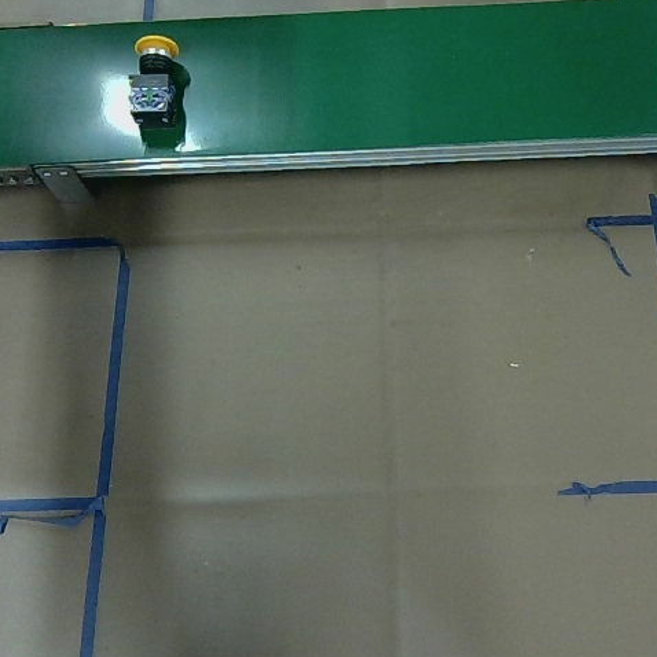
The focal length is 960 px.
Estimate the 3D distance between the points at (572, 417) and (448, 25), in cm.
37.3
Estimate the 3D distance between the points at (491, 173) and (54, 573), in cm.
51.3
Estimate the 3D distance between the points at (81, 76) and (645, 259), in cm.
54.5
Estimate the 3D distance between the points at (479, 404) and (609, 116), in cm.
27.6
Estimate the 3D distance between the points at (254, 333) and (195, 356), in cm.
5.5
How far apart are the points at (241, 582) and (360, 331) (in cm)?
22.9
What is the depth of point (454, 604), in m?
0.75
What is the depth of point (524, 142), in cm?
84.0
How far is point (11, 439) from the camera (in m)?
0.83
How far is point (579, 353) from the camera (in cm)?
83.0
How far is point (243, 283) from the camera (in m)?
0.87
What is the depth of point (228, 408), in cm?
82.6
